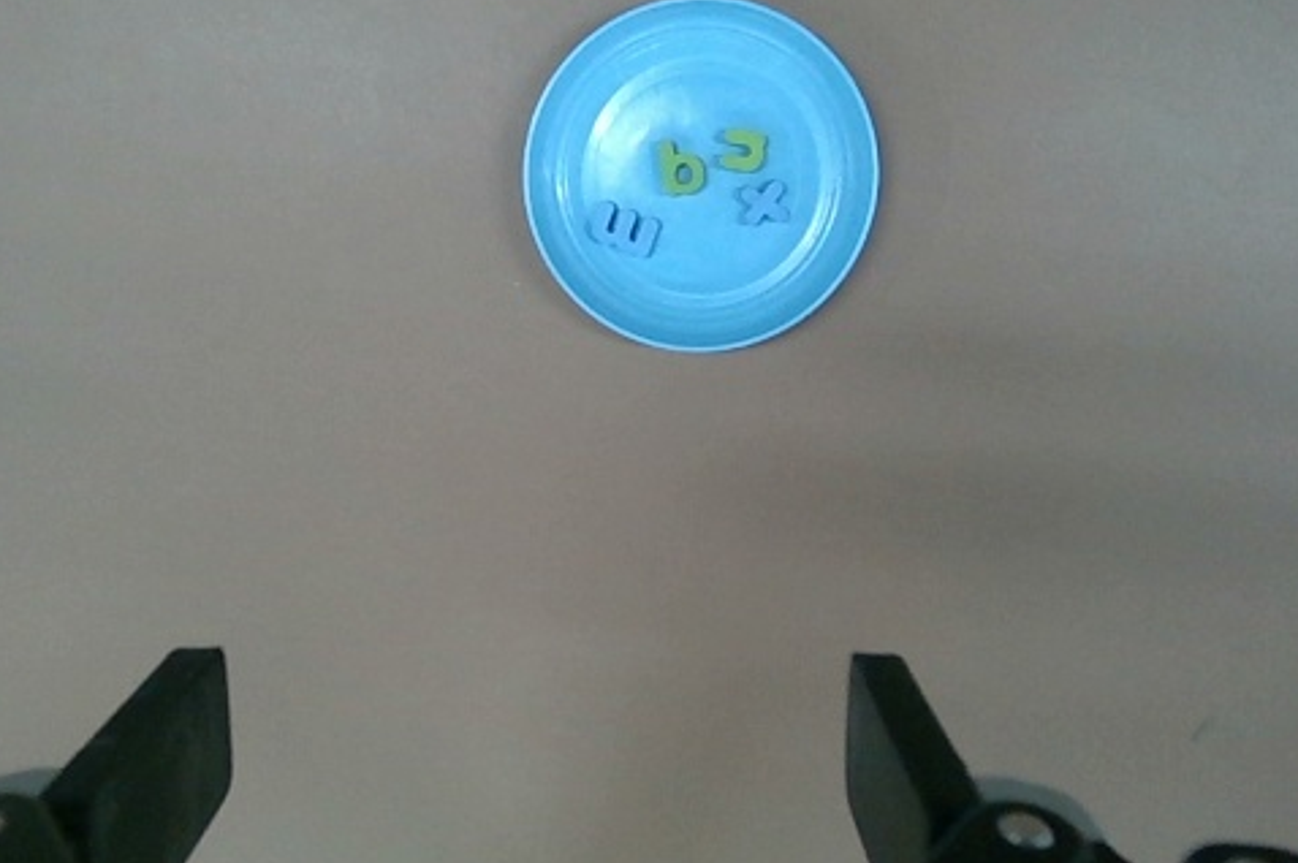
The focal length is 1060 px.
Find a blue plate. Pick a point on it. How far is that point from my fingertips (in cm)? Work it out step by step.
Where the fingertips would meet: at (537, 713), depth ≈ 16.4 cm
Blue plate: at (699, 161), depth ≈ 60.9 cm
Ahead = object depth - fingertip depth = 60.9 - 16.4 = 44.5 cm
Right of the fingertips ≈ 6.6 cm
Down from the fingertips ≈ -15.1 cm
Straight-line distance = √(ahead² + right² + down²) = √(44.5² + 6.6² + (-15.1)²) = 47.5 cm
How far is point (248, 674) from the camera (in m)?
0.677
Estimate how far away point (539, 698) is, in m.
0.665
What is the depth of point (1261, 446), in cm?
61.4
